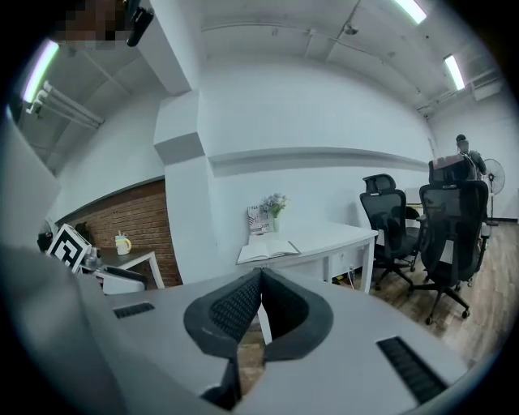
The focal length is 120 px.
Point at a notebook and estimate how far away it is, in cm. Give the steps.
Position in the image: (260, 251)
Opposite edges: (239, 254), (294, 246)
Span in pixels = sqrt((294 - 239)^2 + (254 - 246)^2) = 56 px
Actual span: about 29.8 cm
Distance from the camera = focal length * actual span / span in pixels = 120 * 29.8 / 56 = 63.9 cm
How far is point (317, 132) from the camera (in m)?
1.006
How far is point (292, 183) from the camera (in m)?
1.152
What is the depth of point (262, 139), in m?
0.967
